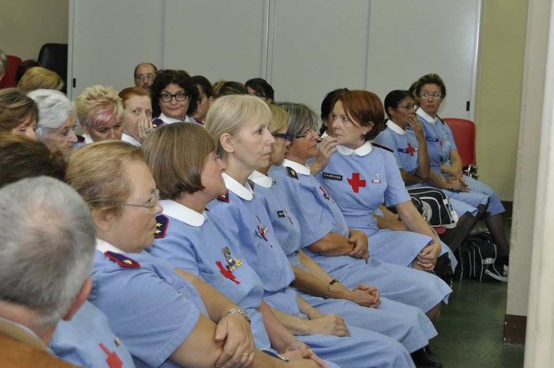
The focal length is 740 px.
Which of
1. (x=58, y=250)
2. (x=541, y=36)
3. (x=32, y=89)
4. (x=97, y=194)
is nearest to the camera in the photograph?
(x=58, y=250)

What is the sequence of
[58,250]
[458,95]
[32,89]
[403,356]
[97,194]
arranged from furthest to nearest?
[458,95] > [32,89] > [403,356] > [97,194] > [58,250]

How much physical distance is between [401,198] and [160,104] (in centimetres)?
167

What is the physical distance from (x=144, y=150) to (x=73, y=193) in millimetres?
948

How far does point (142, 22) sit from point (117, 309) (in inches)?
239

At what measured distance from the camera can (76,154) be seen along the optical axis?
167 centimetres

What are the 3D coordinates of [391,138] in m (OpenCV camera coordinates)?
(0.75, -0.30, 4.83)

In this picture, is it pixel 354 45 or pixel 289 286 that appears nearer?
pixel 289 286

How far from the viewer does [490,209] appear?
5.13 metres

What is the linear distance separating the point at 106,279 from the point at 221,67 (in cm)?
581

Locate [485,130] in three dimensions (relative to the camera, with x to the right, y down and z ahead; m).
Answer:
(2.09, -0.54, 7.29)

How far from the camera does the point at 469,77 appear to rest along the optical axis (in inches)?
269

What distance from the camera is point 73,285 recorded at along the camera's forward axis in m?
1.06

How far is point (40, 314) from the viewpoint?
104 centimetres

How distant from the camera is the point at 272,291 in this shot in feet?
7.87

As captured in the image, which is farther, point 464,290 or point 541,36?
point 464,290

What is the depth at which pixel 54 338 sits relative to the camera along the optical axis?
1.34 meters

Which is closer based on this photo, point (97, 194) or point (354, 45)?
point (97, 194)

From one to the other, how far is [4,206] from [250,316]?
114 cm

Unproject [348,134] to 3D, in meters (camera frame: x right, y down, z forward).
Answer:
(0.35, -0.24, 3.59)

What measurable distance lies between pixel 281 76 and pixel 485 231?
2773mm

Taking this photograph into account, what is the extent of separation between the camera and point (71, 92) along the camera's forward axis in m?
7.40

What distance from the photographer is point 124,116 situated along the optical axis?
4.00m
